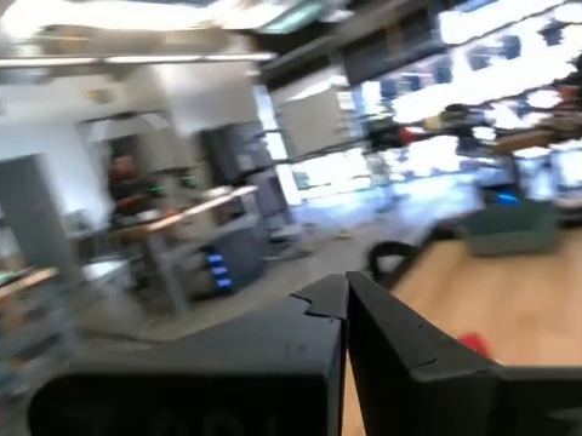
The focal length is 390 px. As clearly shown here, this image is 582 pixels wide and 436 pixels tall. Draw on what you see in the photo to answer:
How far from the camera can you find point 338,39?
469.3 cm

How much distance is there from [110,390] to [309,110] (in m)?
4.93

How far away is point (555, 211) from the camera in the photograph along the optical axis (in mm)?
616

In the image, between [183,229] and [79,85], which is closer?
[183,229]

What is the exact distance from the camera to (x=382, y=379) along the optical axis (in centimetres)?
6.8

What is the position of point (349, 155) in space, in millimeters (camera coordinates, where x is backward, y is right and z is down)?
(-4643, 700, -740)

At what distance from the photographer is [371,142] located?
4489 millimetres

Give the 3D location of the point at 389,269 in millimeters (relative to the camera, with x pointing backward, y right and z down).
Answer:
(-692, 176, 92)

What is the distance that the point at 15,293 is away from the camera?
92.85 inches

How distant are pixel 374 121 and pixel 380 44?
0.89 meters

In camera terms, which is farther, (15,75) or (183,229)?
(15,75)

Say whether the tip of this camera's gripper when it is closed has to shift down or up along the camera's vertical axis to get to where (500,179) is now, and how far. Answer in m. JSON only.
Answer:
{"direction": "up", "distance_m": 0.274}

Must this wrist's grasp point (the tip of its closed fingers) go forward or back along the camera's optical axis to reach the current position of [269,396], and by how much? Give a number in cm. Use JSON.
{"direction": "back", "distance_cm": 7.4}

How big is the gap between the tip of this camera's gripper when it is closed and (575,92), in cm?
57.7

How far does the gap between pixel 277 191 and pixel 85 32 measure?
2673 millimetres

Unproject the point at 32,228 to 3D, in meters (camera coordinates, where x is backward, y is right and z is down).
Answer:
(-4.126, -2.670, 0.107)

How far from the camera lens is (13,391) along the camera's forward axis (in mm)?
2780

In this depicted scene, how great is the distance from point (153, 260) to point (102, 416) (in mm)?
3585

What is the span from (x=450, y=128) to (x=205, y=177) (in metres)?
2.57

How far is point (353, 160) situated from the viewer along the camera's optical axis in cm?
463.3

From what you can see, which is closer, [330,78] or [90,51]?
[90,51]

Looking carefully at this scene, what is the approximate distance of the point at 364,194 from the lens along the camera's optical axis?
465.0cm

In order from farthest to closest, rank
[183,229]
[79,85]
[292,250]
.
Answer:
[79,85] → [292,250] → [183,229]

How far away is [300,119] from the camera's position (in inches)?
190.81

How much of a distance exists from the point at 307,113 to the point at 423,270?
4.34 meters

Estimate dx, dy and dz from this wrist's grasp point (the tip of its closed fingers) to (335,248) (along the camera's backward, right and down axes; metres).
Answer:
(-3.727, 0.422, 0.282)

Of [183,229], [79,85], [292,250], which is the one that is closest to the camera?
[183,229]
